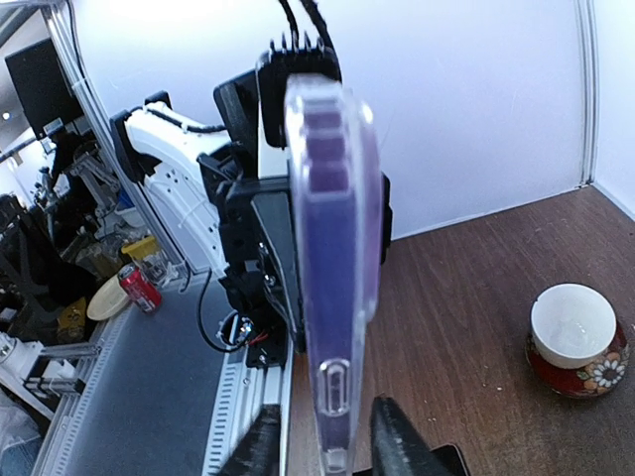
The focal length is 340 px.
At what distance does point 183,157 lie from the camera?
0.333 m

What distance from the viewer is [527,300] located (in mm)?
450

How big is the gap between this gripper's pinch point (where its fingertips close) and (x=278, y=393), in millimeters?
419

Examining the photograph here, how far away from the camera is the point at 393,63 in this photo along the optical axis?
533 millimetres

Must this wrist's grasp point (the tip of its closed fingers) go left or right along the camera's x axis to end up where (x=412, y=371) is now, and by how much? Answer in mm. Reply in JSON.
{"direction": "right", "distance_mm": 123}

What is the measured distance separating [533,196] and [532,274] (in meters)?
0.283

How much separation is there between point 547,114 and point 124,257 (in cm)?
118.2

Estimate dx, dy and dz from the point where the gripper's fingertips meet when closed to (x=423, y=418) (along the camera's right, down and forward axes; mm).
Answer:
(125, 176, 277)

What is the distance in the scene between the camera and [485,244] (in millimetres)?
579

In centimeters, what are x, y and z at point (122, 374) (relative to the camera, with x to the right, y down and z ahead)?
(-41.9, 29.0, 57.9)

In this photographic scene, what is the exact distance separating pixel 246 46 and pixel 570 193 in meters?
0.727

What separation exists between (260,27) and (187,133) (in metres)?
0.294

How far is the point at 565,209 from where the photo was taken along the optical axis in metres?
0.571

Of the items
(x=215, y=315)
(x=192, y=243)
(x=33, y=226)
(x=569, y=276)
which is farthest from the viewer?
(x=33, y=226)

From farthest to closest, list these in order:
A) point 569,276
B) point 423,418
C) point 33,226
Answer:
point 33,226, point 569,276, point 423,418

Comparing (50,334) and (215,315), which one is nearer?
(215,315)

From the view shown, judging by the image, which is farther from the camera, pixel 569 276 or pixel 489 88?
pixel 489 88

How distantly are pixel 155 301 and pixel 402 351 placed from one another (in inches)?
22.48

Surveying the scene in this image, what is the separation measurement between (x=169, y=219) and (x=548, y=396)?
777 mm

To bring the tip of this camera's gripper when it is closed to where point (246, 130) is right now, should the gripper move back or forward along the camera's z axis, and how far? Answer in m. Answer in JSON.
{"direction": "forward", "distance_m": 0.149}

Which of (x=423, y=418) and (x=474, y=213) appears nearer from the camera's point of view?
(x=423, y=418)

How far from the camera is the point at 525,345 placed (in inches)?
15.51

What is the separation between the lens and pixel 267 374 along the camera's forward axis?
0.499m

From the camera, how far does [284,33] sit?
505 millimetres

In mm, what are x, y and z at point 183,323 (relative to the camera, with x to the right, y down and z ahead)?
(-296, 187, 657)

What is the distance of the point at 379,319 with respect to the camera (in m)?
0.526

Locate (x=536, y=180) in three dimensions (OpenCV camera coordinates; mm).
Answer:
(486, -125, 653)
